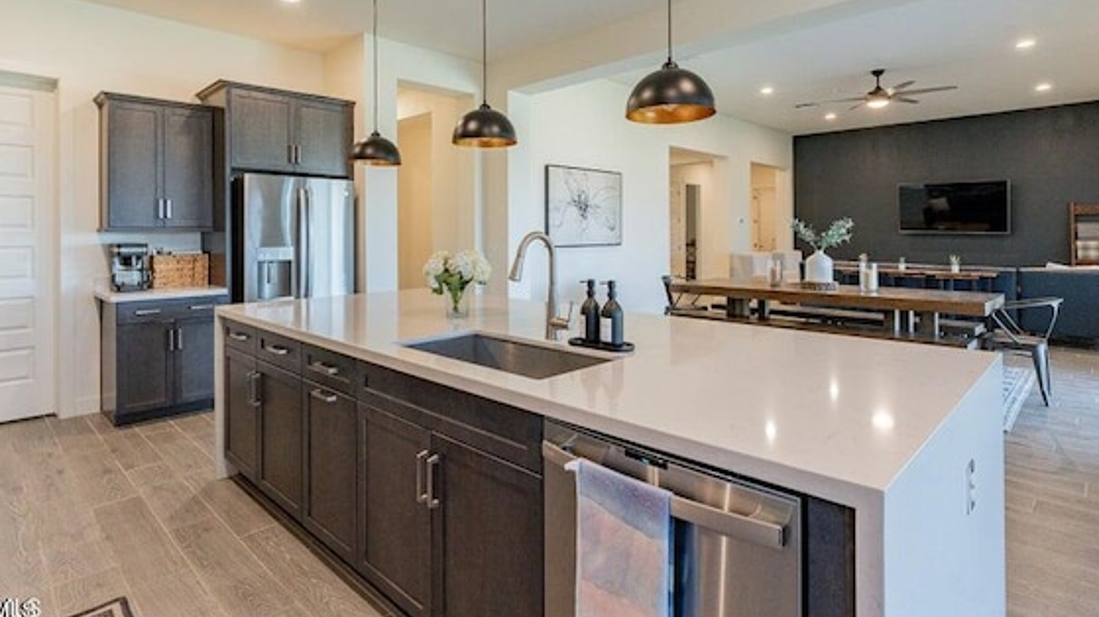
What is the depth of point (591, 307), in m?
2.121
